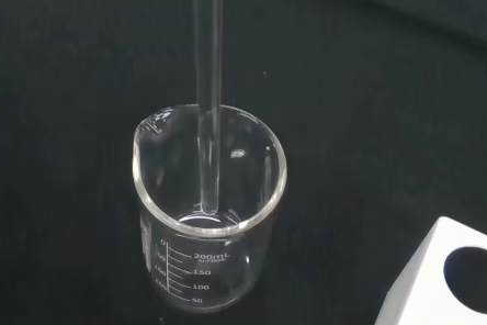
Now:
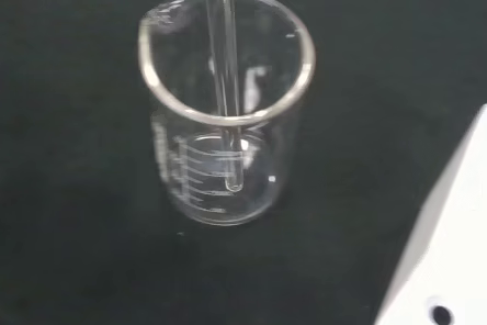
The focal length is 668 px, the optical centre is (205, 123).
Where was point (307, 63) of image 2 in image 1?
[282, 179]
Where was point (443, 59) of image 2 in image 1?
[406, 154]
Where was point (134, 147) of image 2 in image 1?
[120, 234]
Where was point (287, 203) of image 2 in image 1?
[262, 291]
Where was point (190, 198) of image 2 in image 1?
[171, 288]
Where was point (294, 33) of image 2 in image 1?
[272, 147]
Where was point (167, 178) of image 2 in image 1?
[150, 268]
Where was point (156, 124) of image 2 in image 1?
[143, 223]
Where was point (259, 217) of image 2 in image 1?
[235, 305]
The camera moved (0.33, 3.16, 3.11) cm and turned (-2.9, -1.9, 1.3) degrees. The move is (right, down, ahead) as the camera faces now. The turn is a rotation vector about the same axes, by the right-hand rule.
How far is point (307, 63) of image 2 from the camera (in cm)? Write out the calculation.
Same point in image 1: (282, 179)
Lens distortion: small
Without the rotation = (282, 179) rotated by (2.9, 1.9, -1.3) degrees = (305, 143)
Disparity in y = 143 - 63 = 80 px
Pixels from centre = 143 - 123 = 20 px
Depth = (focal length * move down - pixels from centre * move ahead) / disparity = (668 * 3.16 - 20 * 3.11) / 80 = (2110.88 - 62.2) / 80 = 2048.68 / 80 = 25.6 cm
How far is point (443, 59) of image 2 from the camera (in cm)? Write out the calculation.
Same point in image 1: (406, 154)
Lens distortion: small
Without the rotation = (406, 154) rotated by (2.9, 1.9, -1.3) degrees = (430, 115)
Disparity in y = 115 - 59 = 56 px
Pixels from centre = 115 - 123 = -8 px
Depth = (focal length * move down - pixels from centre * move ahead) / disparity = (668 * 3.16 - (-8) * 3.11) / 56 = (2110.88 - (-24.88)) / 56 = 2135.76 / 56 = 38.1 cm
